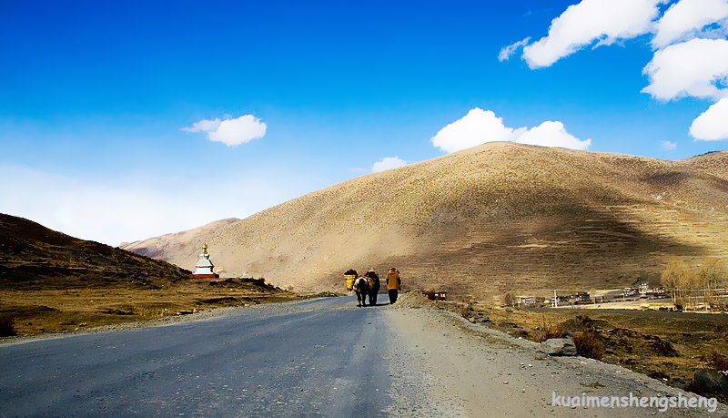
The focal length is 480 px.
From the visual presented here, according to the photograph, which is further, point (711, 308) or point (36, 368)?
point (711, 308)

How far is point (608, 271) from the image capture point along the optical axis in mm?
68688

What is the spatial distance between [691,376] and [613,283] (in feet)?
195

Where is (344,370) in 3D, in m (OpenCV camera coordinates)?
(-0.30, 2.47, 7.39)

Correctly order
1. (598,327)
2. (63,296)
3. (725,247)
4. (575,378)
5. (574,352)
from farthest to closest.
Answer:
(725,247), (63,296), (598,327), (574,352), (575,378)

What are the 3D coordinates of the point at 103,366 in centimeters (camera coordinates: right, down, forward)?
(-416, 251, 768)

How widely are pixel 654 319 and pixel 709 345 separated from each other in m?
10.5

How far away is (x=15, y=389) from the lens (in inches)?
242

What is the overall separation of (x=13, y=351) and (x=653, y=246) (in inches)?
3315

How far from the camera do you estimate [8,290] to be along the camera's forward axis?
31.1 metres

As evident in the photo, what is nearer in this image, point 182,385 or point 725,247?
point 182,385

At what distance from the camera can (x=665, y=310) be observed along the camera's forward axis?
3225cm

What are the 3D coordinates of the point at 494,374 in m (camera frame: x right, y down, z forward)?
(1.98, 2.51, 7.30)

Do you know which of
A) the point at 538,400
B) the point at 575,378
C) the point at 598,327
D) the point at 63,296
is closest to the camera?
the point at 538,400

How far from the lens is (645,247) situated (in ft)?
248

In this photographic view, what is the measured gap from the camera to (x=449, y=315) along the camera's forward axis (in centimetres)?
2014

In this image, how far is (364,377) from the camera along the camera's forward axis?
6.84 m

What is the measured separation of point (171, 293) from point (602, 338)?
33.6 meters

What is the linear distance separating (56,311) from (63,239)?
110 ft

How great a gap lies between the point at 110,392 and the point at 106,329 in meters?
11.1

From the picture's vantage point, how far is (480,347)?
10.4 meters

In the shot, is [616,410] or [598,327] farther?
[598,327]

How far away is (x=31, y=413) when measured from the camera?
5.00 meters
